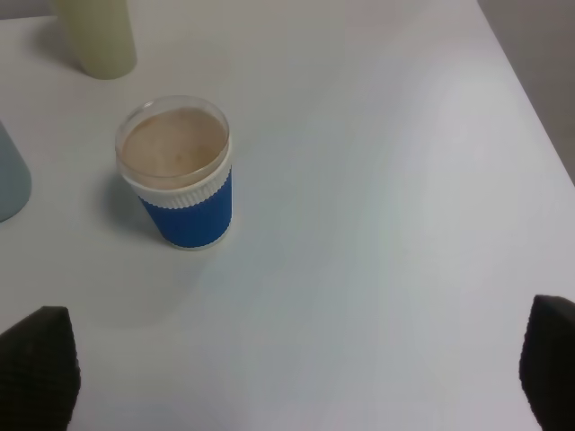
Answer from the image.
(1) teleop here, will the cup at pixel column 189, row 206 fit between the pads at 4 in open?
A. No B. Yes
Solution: B
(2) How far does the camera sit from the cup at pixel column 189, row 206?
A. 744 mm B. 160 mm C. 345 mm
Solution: C
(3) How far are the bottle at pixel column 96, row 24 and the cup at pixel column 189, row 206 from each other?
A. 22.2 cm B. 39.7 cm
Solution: A
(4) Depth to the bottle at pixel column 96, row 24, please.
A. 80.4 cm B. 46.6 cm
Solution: B
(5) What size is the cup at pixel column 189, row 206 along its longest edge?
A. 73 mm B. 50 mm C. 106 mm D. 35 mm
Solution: C
